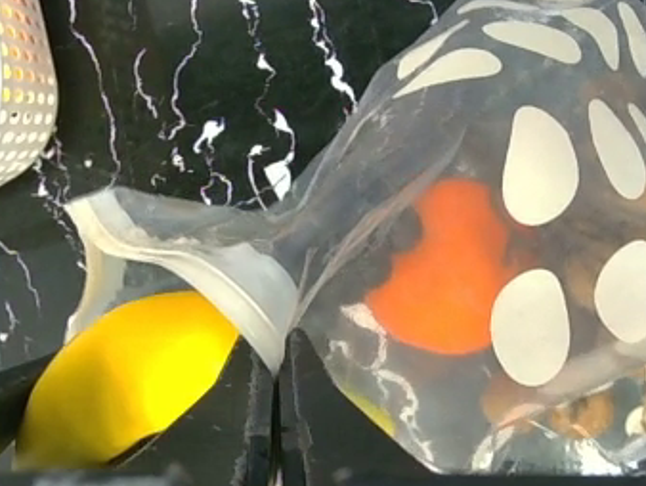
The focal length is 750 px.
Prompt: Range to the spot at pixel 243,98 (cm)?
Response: Estimated at 41.0 cm.

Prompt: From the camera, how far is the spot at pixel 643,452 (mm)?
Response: The spot at pixel 643,452 sits about 345 mm away.

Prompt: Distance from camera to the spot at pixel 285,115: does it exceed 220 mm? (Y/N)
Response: Y.

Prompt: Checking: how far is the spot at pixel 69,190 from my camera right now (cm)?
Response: Roughly 44.5 cm from the viewpoint.

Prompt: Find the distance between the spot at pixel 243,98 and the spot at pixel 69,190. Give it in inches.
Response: Close to 4.9 in.

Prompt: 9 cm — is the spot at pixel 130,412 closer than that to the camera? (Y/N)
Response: N.

